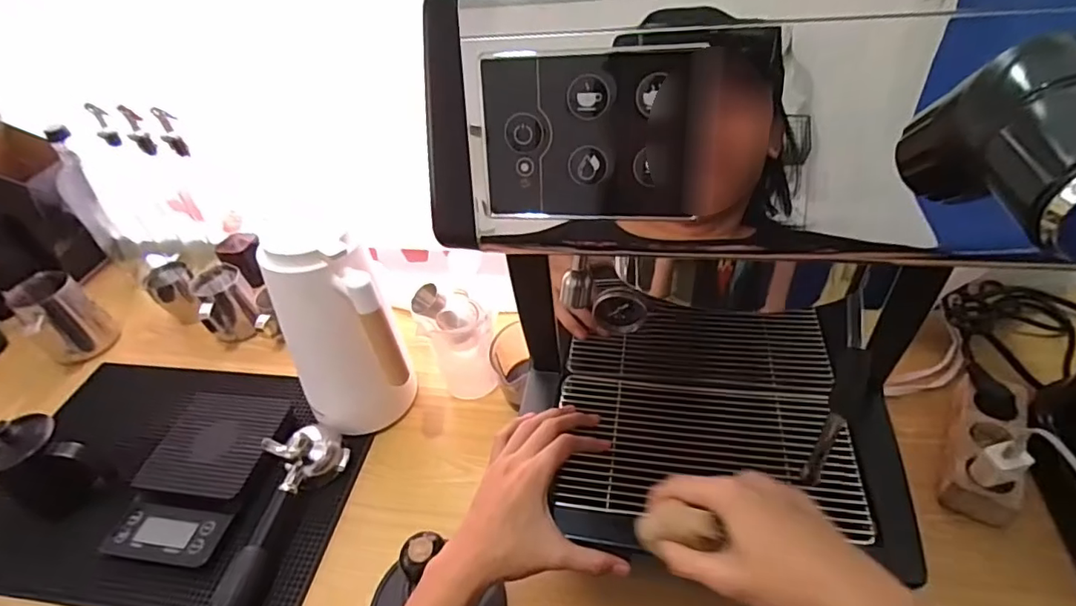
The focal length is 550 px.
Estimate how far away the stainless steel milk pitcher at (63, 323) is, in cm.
79.1
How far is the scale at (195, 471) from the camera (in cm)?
61.6
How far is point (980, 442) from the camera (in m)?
0.532
